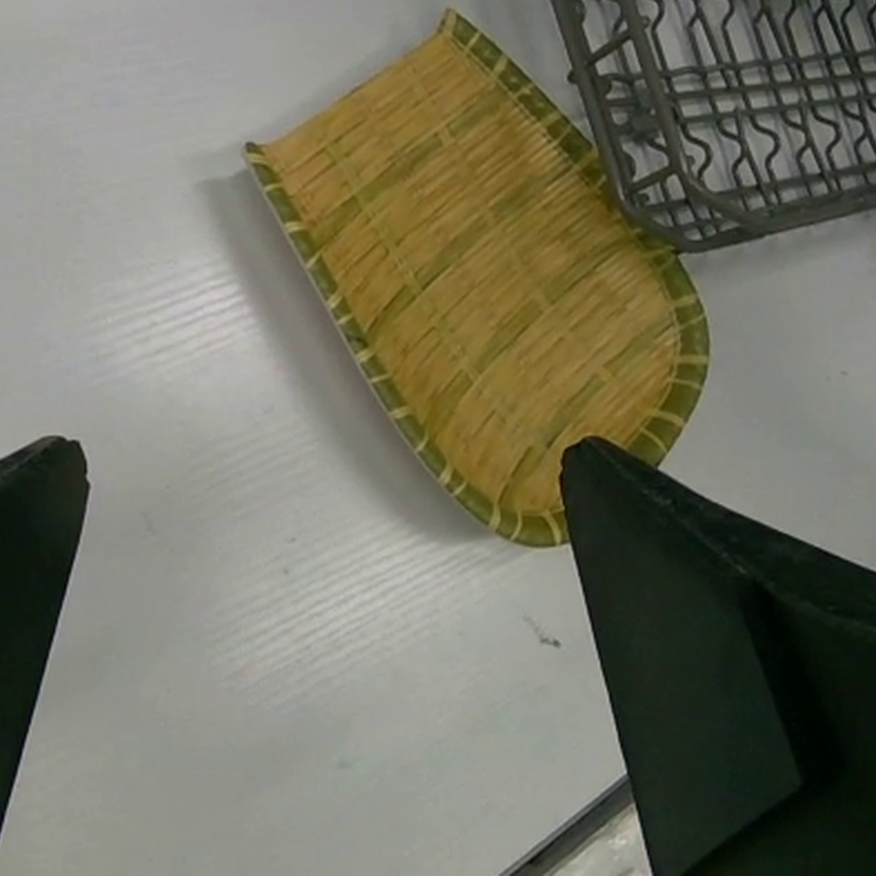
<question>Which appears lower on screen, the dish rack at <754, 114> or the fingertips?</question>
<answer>the fingertips</answer>
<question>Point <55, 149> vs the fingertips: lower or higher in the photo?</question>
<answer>higher</answer>
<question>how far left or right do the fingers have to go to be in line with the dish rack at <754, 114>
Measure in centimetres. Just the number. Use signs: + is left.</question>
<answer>-22.9</answer>
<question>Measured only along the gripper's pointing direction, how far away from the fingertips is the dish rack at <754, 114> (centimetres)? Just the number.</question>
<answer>32.7</answer>
